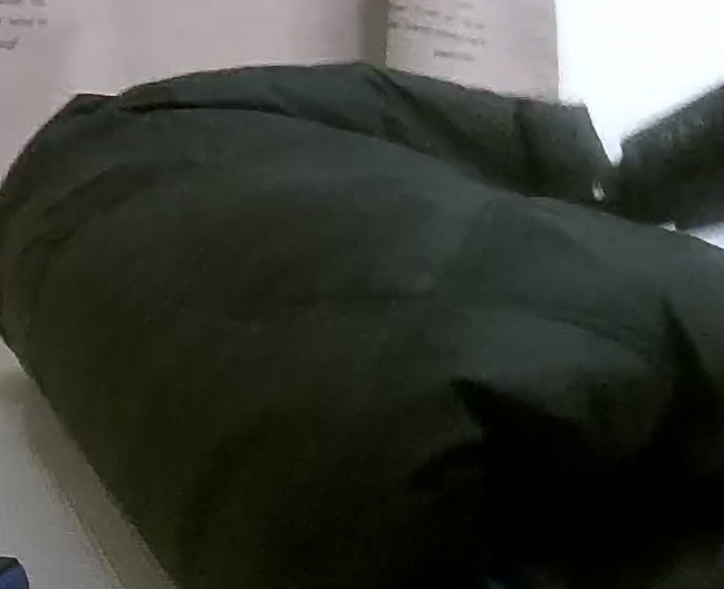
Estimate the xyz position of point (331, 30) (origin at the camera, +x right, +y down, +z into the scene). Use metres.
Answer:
(-0.023, -0.235, 0.711)

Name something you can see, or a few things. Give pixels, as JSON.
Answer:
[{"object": "black puffy jacket", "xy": [375, 345]}]

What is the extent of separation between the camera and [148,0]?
24.73 inches

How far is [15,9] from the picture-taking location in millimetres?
550

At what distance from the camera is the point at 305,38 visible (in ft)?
2.300

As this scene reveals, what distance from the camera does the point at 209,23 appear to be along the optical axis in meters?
0.658

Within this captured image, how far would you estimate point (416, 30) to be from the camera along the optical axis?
699mm

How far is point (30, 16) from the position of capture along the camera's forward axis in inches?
22.10

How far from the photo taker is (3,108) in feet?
1.886

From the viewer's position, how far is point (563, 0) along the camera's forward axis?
830 mm
